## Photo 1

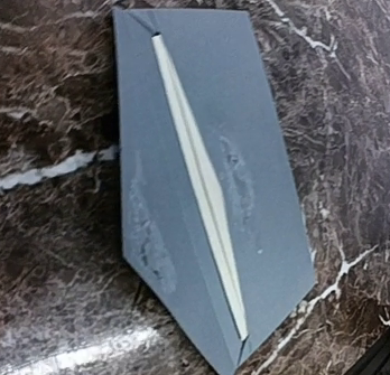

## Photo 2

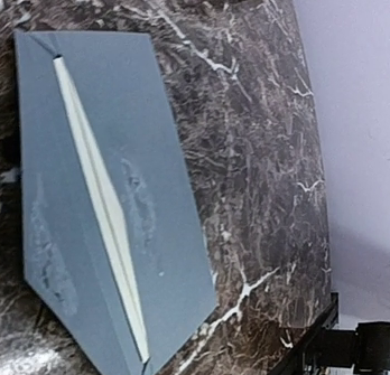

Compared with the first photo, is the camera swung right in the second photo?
yes

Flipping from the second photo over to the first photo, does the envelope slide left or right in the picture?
right

